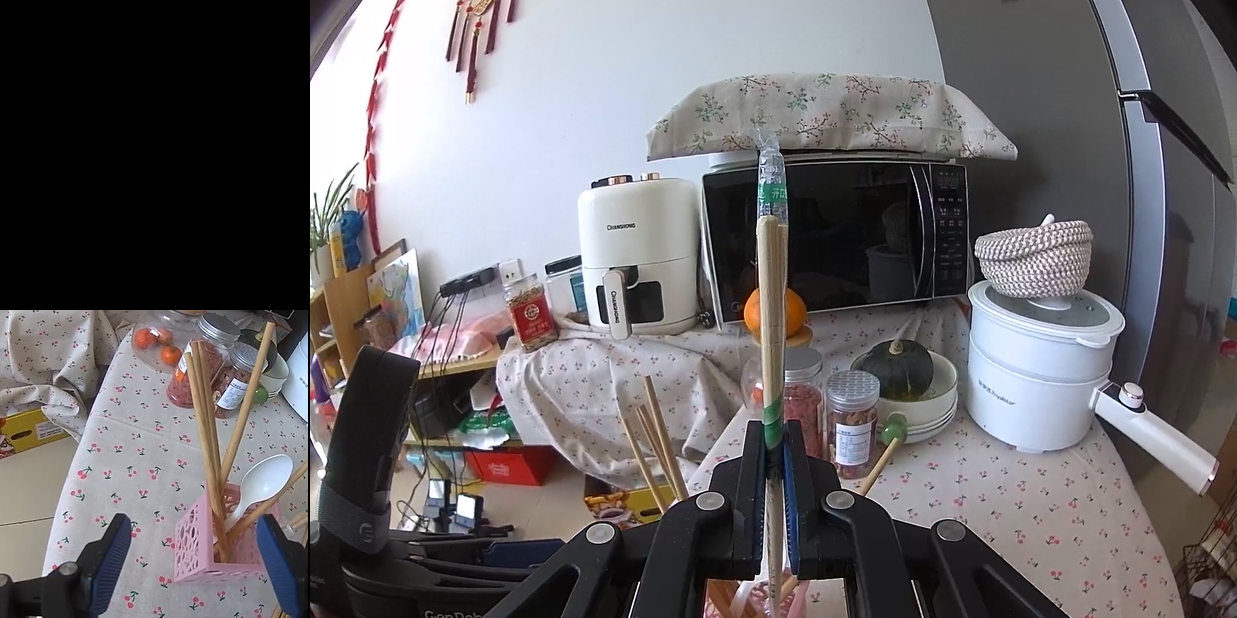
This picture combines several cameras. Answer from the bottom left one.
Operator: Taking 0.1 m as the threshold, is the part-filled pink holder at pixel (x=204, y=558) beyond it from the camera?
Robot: Yes
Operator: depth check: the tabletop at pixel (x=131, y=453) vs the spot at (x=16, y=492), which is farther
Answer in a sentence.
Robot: From the camera's viewpoint, the farther of the tabletop at pixel (x=131, y=453) and the spot at (x=16, y=492) is the spot at (x=16, y=492).
